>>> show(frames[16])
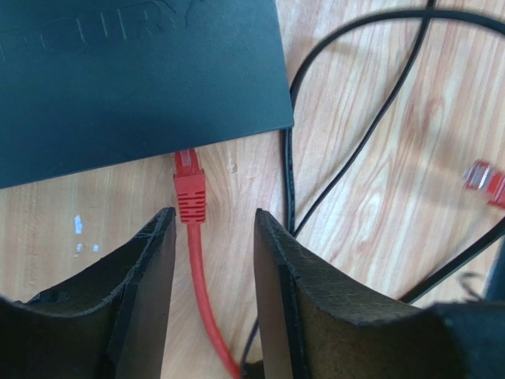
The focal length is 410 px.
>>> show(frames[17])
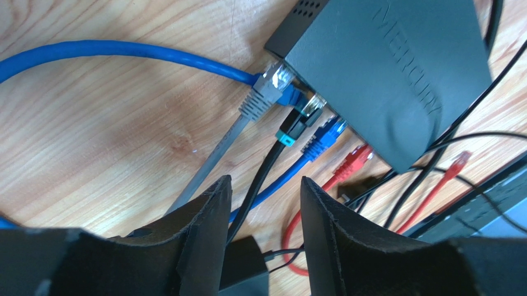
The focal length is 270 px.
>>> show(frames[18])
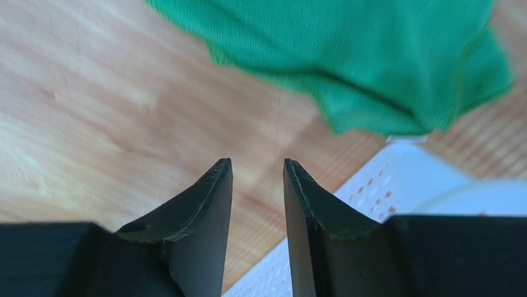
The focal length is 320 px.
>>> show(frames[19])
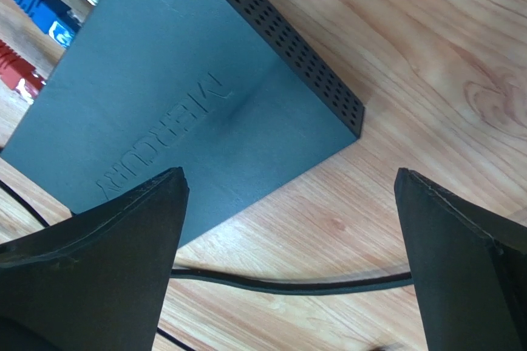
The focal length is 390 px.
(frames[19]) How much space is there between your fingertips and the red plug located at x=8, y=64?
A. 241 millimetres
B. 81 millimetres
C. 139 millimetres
C
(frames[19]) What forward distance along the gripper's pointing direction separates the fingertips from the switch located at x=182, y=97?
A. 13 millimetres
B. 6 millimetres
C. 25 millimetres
C
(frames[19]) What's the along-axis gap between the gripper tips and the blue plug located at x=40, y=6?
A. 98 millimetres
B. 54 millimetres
B
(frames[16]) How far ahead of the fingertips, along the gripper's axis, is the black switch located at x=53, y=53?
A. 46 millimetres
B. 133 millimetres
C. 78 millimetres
A
